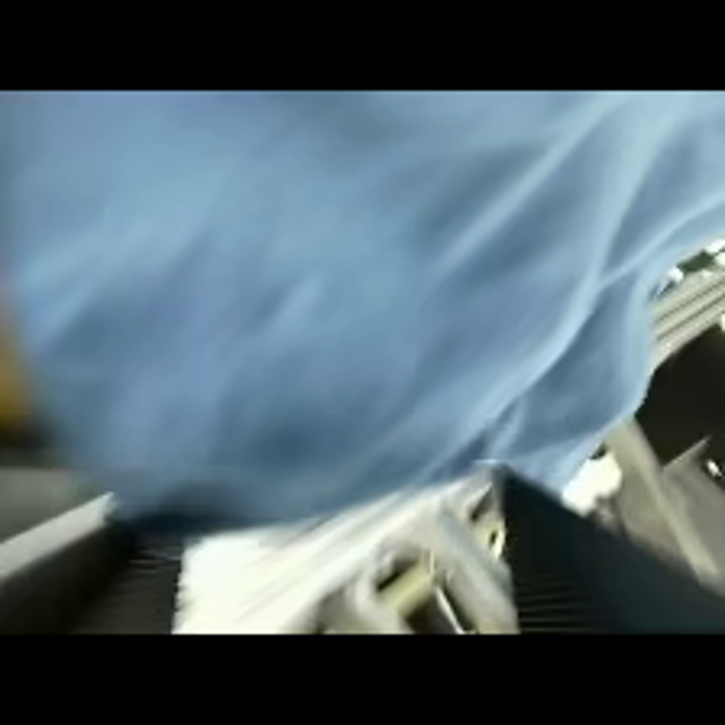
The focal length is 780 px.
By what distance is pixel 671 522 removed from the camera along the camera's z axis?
0.49 m

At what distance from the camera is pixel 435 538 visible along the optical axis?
1.360ft

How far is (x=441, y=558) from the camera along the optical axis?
0.41 meters

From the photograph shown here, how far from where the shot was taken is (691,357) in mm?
639

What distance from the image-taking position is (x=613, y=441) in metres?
0.53

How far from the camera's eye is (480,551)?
41.1 centimetres

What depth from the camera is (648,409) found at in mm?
665

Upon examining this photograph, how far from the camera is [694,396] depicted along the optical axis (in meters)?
0.64

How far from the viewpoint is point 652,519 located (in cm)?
50.5
